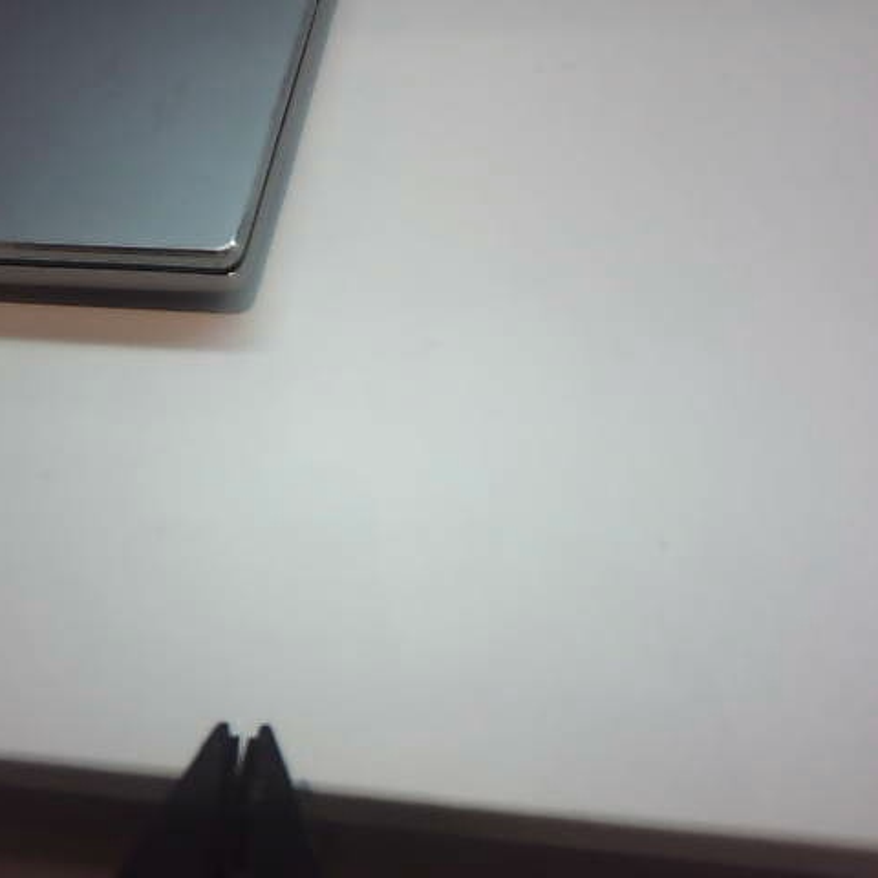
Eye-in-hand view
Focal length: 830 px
### How far does the arm still need to advance before the fingertips are even with the silver-grey laptop? Round it.
15 cm

### Do we move right or left to line up with the silver-grey laptop?
Left

### Wrist camera view: which way, up or down, to aim the gripper at the silver-grey laptop?
Up

